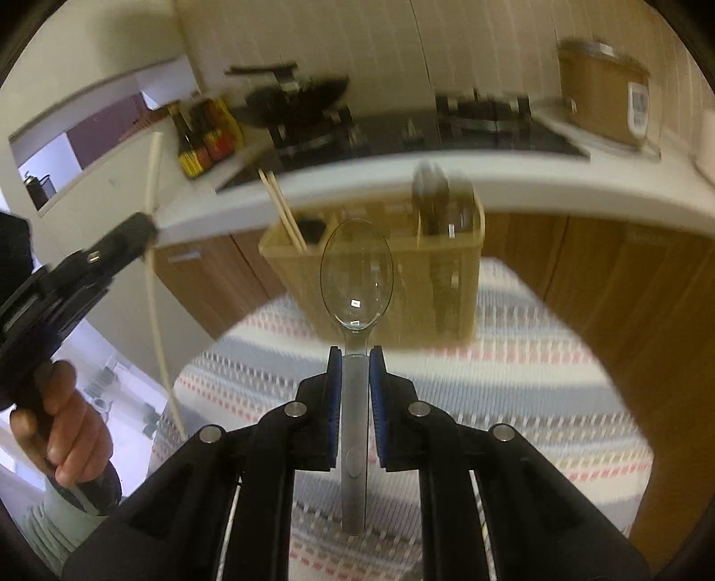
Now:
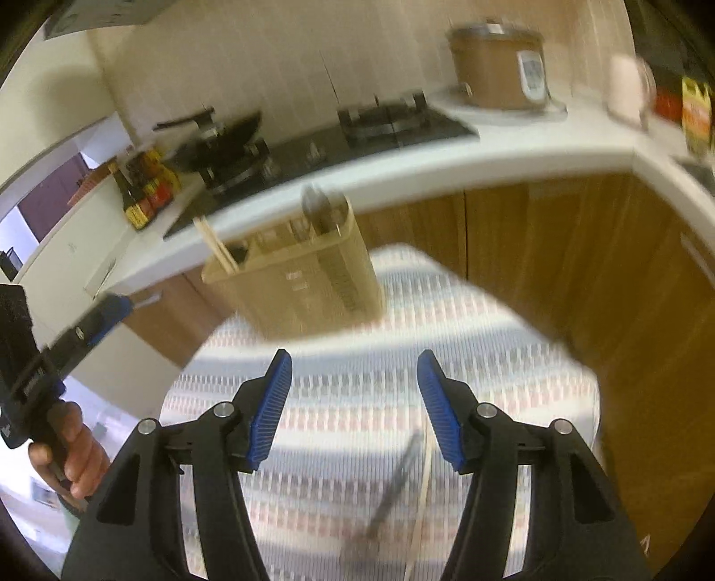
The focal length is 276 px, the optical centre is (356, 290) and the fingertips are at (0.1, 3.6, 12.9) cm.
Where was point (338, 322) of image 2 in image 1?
[419, 338]
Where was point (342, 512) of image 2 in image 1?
[372, 563]
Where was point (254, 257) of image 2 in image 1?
[334, 238]
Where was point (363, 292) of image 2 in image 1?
[465, 311]
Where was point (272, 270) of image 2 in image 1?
[359, 259]
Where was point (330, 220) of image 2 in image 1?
[443, 215]
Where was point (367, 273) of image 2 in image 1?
[474, 289]
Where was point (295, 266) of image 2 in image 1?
[394, 261]
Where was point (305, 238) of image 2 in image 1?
[405, 228]
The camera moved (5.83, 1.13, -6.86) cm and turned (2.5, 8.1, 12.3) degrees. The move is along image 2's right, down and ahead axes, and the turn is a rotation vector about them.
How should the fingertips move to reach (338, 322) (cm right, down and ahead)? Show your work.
Same point in image 1: (419, 338)
Lens distortion: small
With the camera's turn undone = (419, 338) rotated by (-2.5, -8.1, -12.3) degrees = (389, 339)
Disparity in x = 389 - 338 = 51 px
Pixels from centre = 389 - 356 = 33 px
Depth = (focal length * move right - pixels from centre * move ahead) / disparity = (276 * 5.83 - 33 * (-6.86)) / 51 = (1609.08 - (-226.38)) / 51 = 1835.46 / 51 = 36.0 cm
Right of the camera = (x - centre x) * depth / focal length = (338 - 356) * 36.0 / 276 = -2.3 cm
Down from the camera = (y - centre y) * depth / focal length = (322 - 290) * 36.0 / 276 = 4.2 cm
From the fingertips = (right, down, depth) - fingertips = (-2.3, 4.2, 36.0) - (0.1, 3.6, 12.9) = (-2.4, 0.6, 23.1) cm
Between the fingers? no
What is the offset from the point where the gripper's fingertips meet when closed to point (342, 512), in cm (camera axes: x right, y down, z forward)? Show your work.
Same point in image 1: (372, 563)
Lens distortion: too large to triangulate
Estimated depth: about 21.4 cm
Right of the camera: about -1.4 cm
Down from the camera: about 22.8 cm
From the fingertips = (right, down, depth) - fingertips = (-1.4, 22.8, 21.4) - (0.1, 3.6, 12.9) = (-1.5, 19.2, 8.5) cm
Between the fingers? no
